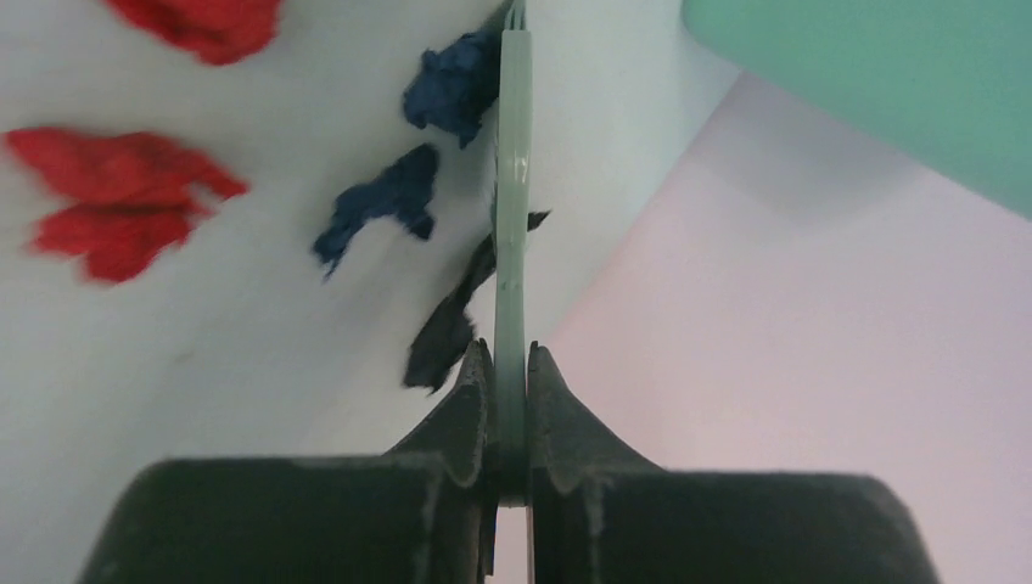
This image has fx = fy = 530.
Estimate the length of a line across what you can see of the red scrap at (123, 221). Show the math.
Real span ≈ 4.1 cm
Endpoints: (120, 282), (128, 133)
Span in the image = √((128 - 120)² + (282 - 133)²) = 149 px
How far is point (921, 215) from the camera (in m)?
0.46
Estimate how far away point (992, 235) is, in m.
0.44
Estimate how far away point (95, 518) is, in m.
0.21
